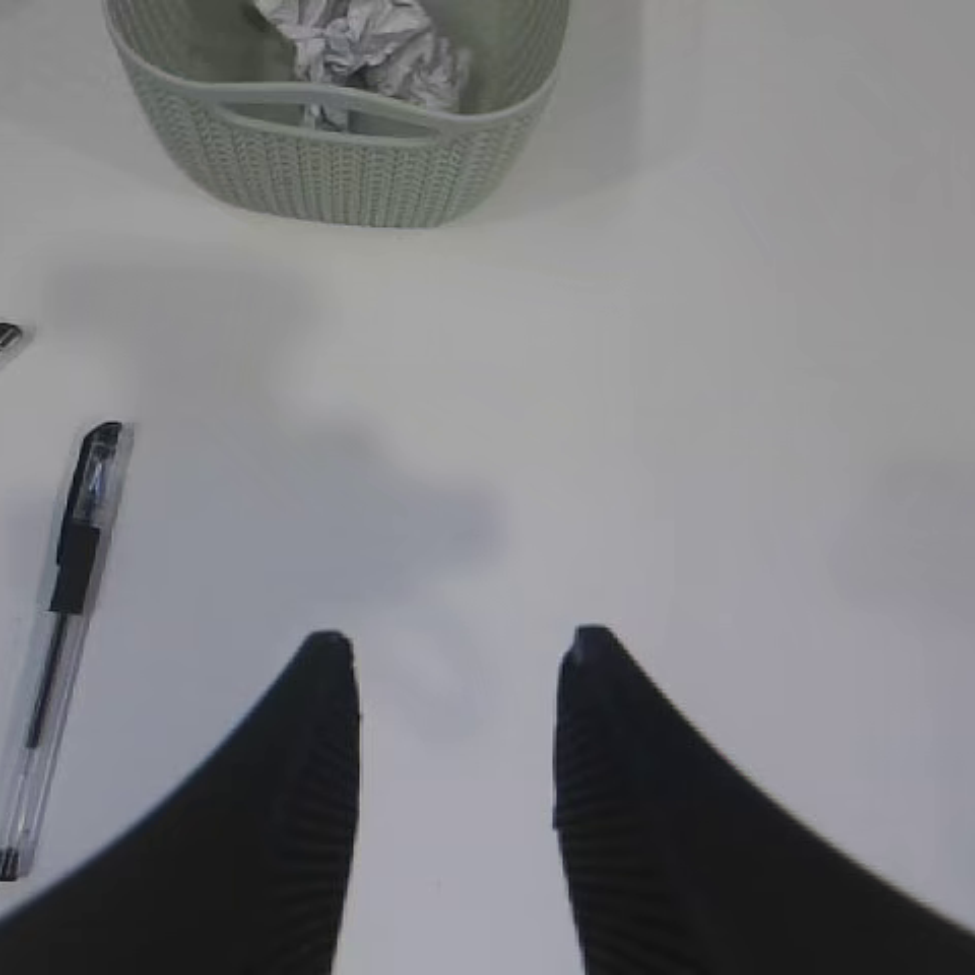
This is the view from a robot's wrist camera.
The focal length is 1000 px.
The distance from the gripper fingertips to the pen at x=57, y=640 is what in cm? roughly 25.4 cm
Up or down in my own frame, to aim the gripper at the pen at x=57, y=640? down
